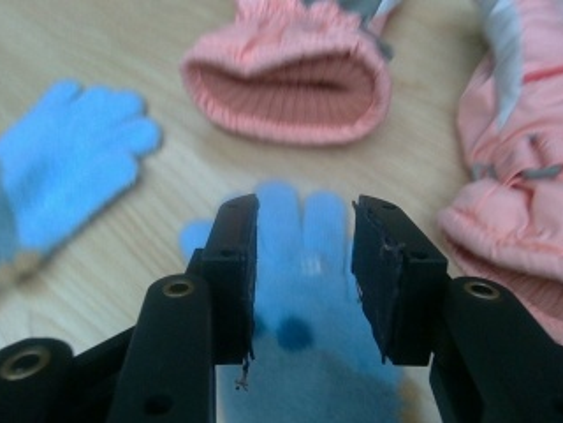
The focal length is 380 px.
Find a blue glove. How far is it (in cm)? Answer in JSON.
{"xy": [319, 378], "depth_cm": 13.5}
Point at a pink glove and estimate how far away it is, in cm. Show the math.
Location: (285, 74)
Opposite edges: (182, 72), (387, 72)
Apparent size = 387 - 182 = 205 px
Actual size ≈ 9.4 cm
Distance = focal length · actual size / apparent size = 380 · 9.4 / 205 = 17.4 cm
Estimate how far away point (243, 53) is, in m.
0.17
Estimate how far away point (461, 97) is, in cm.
19.5
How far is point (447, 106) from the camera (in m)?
0.21
